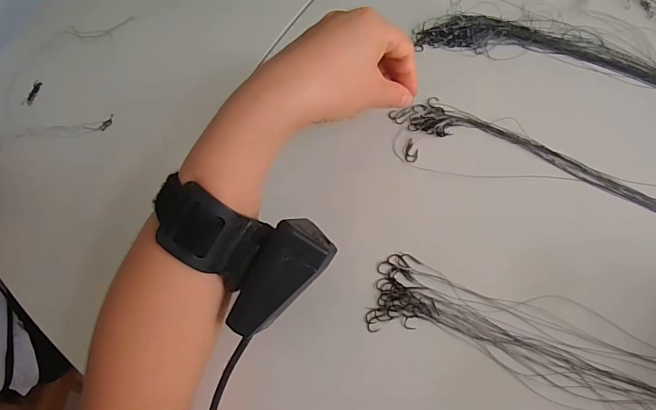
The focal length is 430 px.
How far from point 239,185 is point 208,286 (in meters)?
0.058

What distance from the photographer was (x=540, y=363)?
0.206m

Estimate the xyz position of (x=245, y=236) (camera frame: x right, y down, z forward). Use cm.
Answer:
(-4.4, 1.6, 22.4)

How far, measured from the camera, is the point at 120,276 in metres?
0.217

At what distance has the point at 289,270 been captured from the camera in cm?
21.7

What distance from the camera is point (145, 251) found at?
214mm

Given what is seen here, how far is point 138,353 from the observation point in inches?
8.19

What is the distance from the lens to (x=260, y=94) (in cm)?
21.0

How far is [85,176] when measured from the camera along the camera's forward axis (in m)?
0.408

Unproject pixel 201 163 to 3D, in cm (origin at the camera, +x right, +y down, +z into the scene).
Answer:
(-6.3, -2.2, 20.6)

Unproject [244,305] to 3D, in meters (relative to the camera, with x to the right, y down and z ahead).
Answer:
(-0.046, 0.052, 0.224)

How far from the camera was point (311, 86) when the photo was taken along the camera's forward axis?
0.222 m

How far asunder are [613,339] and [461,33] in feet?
0.875

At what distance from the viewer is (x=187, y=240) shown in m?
0.203
